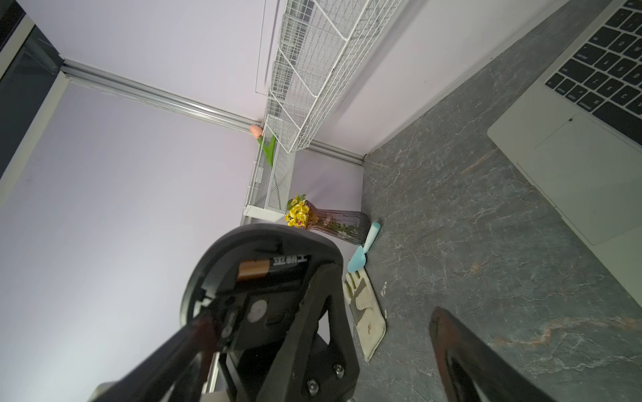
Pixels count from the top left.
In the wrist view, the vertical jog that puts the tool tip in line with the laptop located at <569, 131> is 25 mm up.
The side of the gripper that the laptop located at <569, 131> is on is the right.
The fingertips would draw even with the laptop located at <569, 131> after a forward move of 242 mm.
